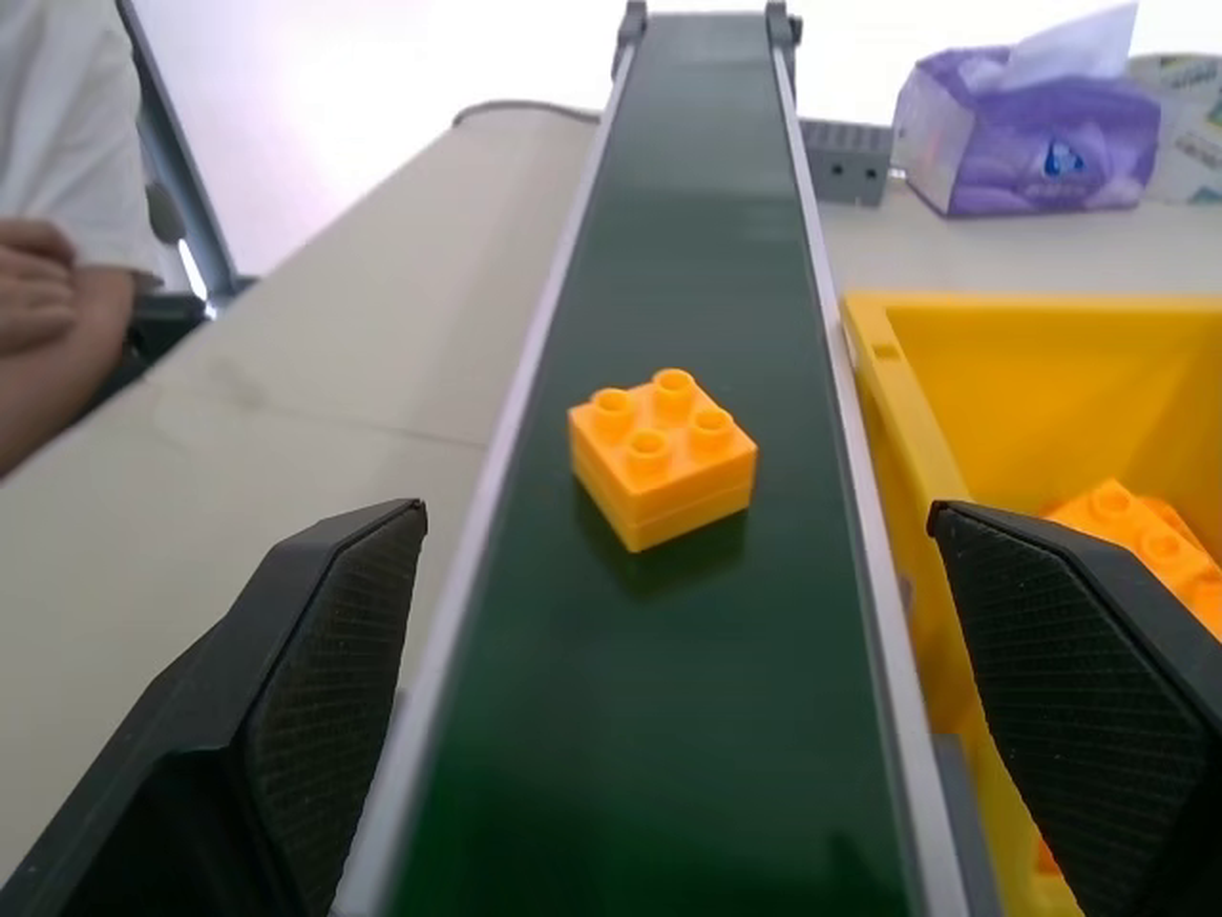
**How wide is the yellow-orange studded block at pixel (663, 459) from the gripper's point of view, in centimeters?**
3.4cm

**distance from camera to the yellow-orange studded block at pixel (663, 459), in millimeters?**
142mm

